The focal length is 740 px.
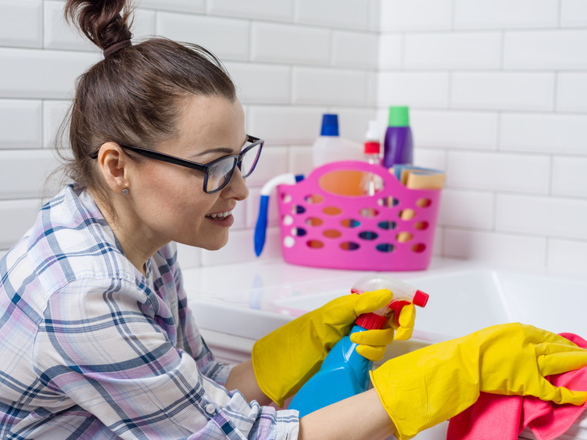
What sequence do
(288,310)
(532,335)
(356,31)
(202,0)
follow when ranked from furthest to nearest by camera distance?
(356,31), (202,0), (288,310), (532,335)

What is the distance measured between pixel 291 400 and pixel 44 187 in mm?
571

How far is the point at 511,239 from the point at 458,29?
0.50 meters

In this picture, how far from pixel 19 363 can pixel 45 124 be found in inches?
22.2

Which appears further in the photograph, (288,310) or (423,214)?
(423,214)

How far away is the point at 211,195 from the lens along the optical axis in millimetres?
946

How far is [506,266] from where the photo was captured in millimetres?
1679

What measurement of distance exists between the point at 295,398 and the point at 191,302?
33 centimetres

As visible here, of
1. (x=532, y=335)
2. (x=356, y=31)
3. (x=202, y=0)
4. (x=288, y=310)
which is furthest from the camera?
(x=356, y=31)

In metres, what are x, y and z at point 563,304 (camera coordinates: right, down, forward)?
(0.55, 0.17, 1.52)

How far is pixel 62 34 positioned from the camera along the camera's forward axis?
1298 millimetres

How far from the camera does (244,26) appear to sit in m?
1.57

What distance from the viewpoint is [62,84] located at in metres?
1.31

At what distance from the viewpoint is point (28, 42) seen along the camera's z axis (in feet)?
4.11

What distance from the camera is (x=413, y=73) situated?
1.81 metres

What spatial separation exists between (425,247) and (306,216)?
264 millimetres

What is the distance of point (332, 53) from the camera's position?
69.1 inches

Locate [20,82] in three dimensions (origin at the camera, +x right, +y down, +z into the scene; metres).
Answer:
(-0.46, -0.23, 1.25)

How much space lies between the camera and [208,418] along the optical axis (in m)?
0.87

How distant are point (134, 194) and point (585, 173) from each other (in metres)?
1.03

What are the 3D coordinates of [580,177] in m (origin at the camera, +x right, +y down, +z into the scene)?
(0.61, -0.09, 1.58)

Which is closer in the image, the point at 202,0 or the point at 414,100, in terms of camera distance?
the point at 202,0
